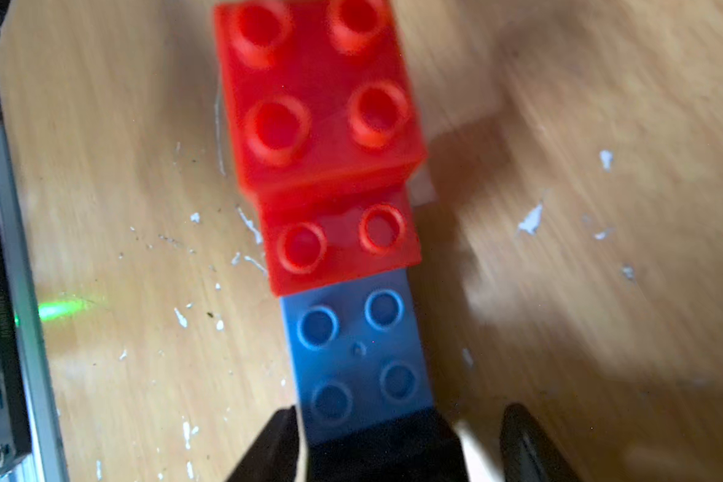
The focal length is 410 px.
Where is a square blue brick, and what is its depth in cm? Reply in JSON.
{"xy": [358, 360], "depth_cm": 9.2}
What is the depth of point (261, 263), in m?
0.157
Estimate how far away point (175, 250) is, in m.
0.193
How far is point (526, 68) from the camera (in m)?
0.101
